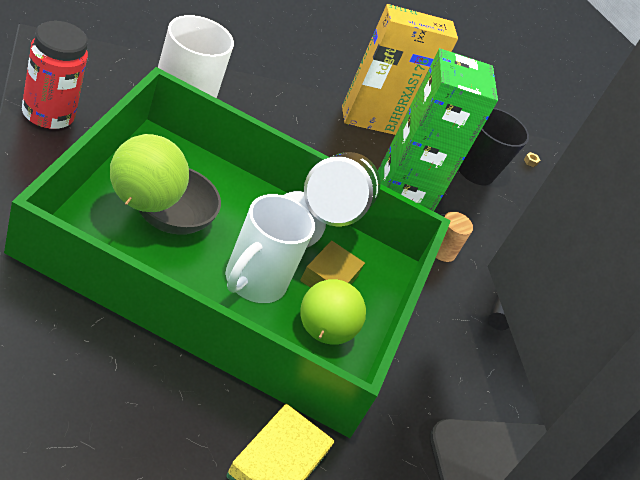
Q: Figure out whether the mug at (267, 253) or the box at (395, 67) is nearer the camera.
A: mug
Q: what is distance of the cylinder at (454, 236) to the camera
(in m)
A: 1.159
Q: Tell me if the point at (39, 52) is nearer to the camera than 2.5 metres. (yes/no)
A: Yes
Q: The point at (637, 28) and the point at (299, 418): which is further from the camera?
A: point at (637, 28)
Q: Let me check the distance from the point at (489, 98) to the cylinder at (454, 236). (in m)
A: 0.175
